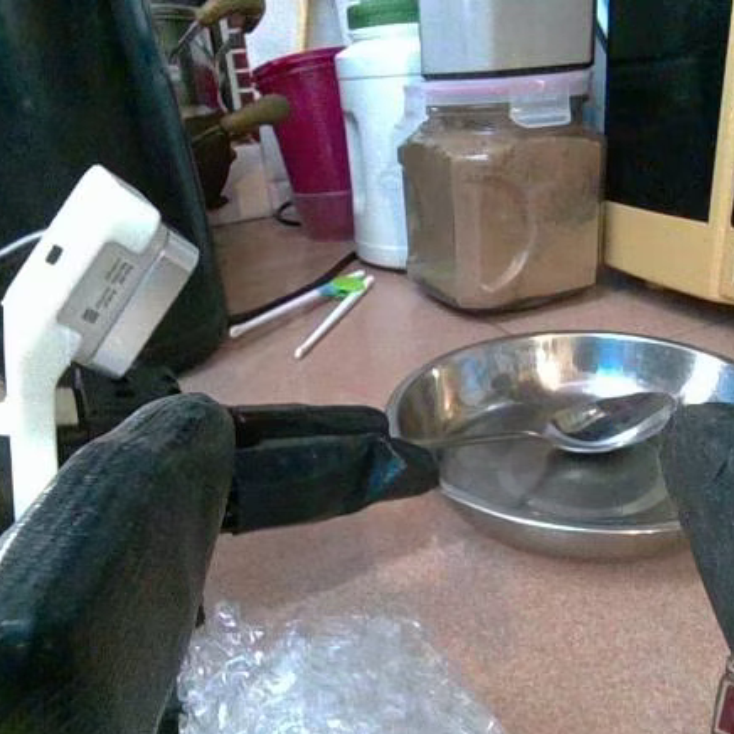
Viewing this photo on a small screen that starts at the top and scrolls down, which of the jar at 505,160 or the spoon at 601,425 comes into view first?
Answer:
the jar
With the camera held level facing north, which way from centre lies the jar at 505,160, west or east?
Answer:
east
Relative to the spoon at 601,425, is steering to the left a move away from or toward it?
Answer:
away from
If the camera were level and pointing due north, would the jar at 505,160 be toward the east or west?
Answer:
east
